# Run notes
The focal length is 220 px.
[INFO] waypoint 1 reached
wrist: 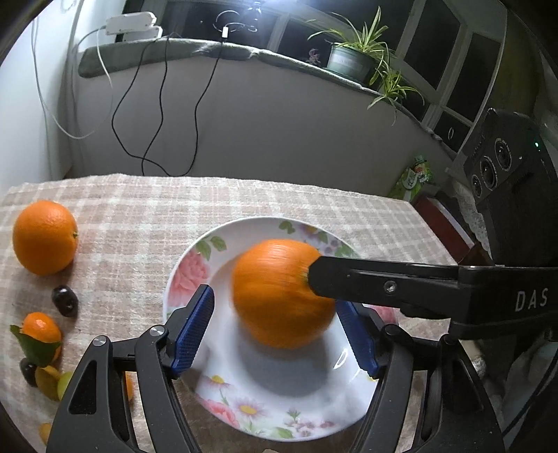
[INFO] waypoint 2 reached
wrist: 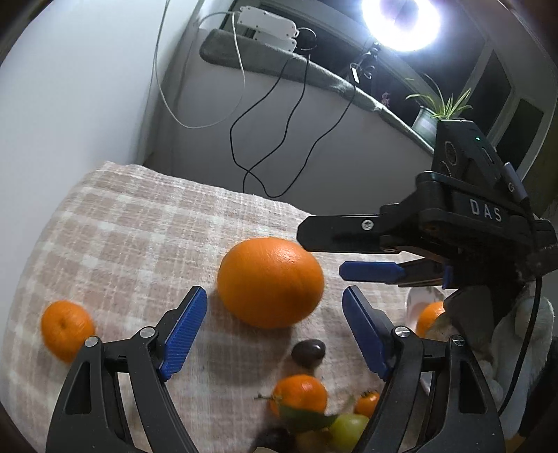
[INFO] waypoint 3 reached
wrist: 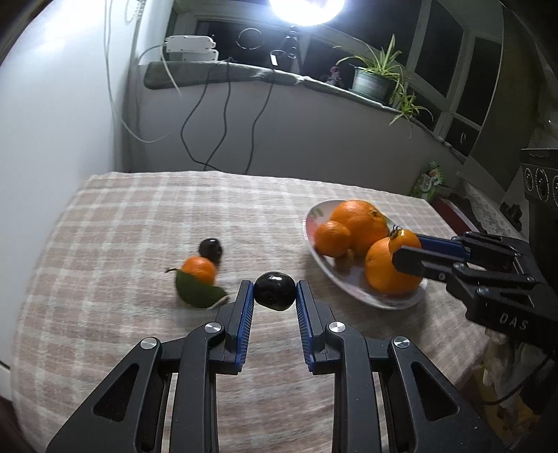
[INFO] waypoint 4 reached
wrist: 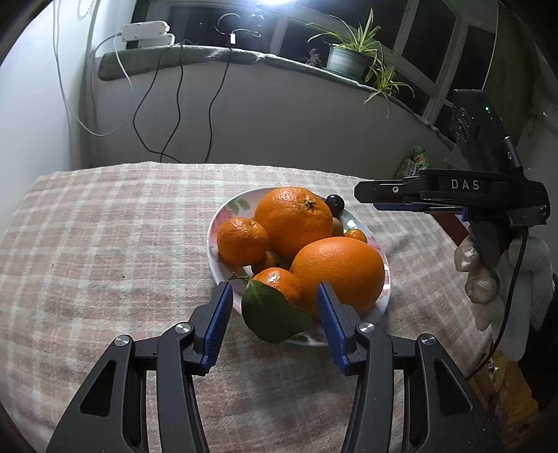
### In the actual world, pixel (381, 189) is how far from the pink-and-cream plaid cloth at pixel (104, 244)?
264 millimetres

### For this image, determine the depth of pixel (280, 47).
901 millimetres

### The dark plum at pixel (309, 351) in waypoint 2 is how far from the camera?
134 millimetres

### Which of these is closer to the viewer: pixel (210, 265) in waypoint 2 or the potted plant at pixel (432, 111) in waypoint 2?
pixel (210, 265) in waypoint 2

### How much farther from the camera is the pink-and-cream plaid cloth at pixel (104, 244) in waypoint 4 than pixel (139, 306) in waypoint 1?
35 millimetres

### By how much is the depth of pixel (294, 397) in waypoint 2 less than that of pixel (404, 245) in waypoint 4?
188 millimetres

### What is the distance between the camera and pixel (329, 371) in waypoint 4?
138 millimetres

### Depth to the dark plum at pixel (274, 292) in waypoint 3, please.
115 millimetres

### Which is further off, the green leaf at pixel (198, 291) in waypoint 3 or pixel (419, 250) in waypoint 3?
the green leaf at pixel (198, 291) in waypoint 3

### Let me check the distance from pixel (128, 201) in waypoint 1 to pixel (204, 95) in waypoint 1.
337 millimetres

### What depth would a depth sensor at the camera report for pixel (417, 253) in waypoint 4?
284 millimetres

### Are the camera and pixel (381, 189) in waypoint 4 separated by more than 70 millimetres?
yes

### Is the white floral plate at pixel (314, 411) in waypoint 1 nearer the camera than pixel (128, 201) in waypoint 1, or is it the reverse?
the white floral plate at pixel (314, 411) in waypoint 1

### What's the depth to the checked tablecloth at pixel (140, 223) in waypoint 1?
185 millimetres

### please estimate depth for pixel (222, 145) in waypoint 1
515 millimetres

